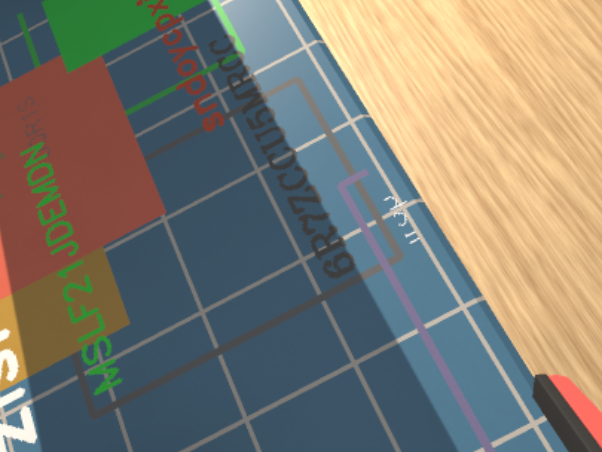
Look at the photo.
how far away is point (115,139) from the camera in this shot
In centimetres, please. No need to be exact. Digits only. 16
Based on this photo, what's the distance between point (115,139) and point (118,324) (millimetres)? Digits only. 49
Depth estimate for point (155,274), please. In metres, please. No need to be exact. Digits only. 0.15
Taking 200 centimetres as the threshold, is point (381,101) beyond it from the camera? No
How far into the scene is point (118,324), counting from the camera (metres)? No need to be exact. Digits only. 0.14
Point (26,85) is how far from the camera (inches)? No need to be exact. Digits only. 7
